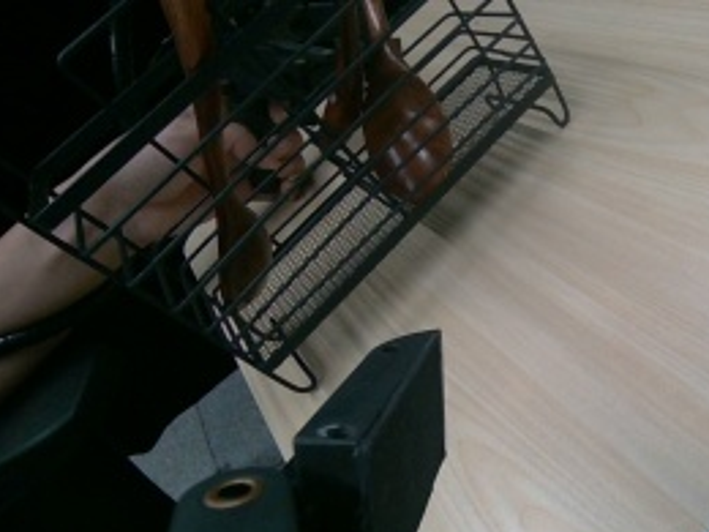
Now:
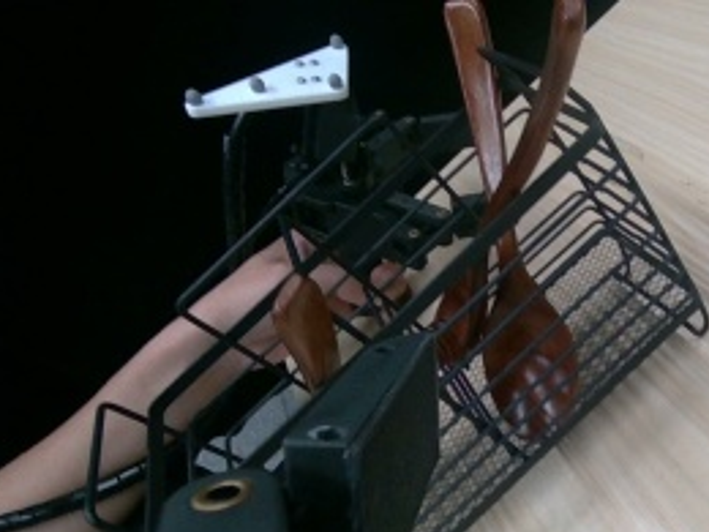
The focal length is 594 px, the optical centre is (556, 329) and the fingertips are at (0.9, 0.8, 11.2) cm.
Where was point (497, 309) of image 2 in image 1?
[371, 89]
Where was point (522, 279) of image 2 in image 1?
[389, 61]
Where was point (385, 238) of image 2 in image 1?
[275, 74]
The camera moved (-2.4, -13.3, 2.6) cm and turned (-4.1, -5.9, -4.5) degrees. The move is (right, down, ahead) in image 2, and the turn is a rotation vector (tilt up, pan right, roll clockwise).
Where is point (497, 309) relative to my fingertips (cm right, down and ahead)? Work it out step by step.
In image 1: (371, 89)
Lens distortion: small
Without the rotation = (371, 89) rotated by (4.1, 5.9, 4.5) degrees = (452, 33)
Parallax in y = 33 - 309 = -276 px
Pixels from centre = 33 - 329 = -296 px
Depth = (focal length * move down - pixels from centre * move ahead) / parallax = (594 * (-13.3) - (-296) * 2.6) / (-276) = (-7900.2 - (-769.6)) / (-276) = -7130.6 / (-276) = 25.8 cm
Right of the camera = (x - centre x) * depth / focal length = (497 - 556) * 25.8 / 594 = -2.6 cm
Down from the camera = (y - centre y) * depth / focal length = (309 - 329) * 25.8 / 594 = -0.9 cm
Offset = (right, down, depth) - fingertips = (-2.6, -0.9, 25.8) - (0.9, 0.8, 11.2) = (-3.5, -1.7, 14.6) cm
Between the fingers? no
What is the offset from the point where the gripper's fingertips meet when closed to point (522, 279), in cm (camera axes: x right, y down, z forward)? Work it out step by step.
In image 1: (389, 61)
Lens distortion: small
Without the rotation = (389, 61) rotated by (4.1, 5.9, 4.5) degrees = (472, 4)
Parallax in y = 4 - 279 = -275 px
Pixels from centre = 4 - 329 = -325 px
Depth = (focal length * move down - pixels from centre * move ahead) / parallax = (594 * (-13.3) - (-325) * 2.6) / (-275) = (-7900.2 - (-845)) / (-275) = -7055.2 / (-275) = 25.7 cm
Right of the camera = (x - centre x) * depth / focal length = (522 - 556) * 25.7 / 594 = -1.5 cm
Down from the camera = (y - centre y) * depth / focal length = (279 - 329) * 25.7 / 594 = -2.2 cm
Offset = (right, down, depth) - fingertips = (-1.5, -2.2, 25.7) - (0.9, 0.8, 11.2) = (-2.4, -3.0, 14.5) cm
Between the fingers? no
